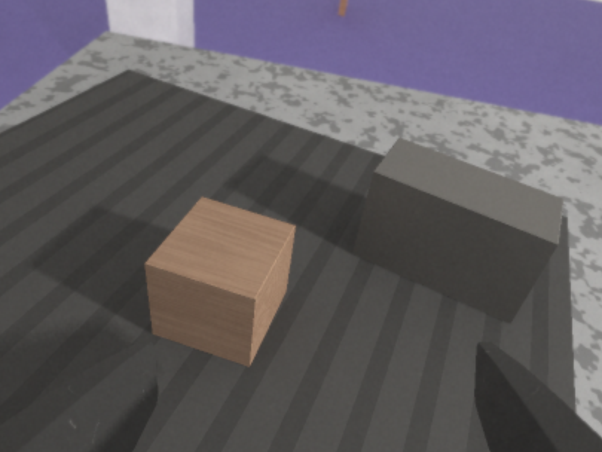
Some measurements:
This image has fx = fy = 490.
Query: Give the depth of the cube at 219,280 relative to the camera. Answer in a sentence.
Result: It's roughly 16.9 centimetres from the lens.
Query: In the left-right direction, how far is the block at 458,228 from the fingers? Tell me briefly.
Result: About 5.5 centimetres right, I think.
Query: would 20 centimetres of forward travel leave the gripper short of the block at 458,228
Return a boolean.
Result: False
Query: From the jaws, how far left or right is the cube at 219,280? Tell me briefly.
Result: About 3.7 centimetres left.
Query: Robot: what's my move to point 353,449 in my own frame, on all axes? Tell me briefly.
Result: Approximately 0.9 centimetres right, 5.6 centimetres down and 4.4 centimetres forward.
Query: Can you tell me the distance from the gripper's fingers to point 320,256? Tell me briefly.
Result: Around 12.5 centimetres, I'd say.
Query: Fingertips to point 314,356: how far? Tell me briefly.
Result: My estimate: 8.3 centimetres.
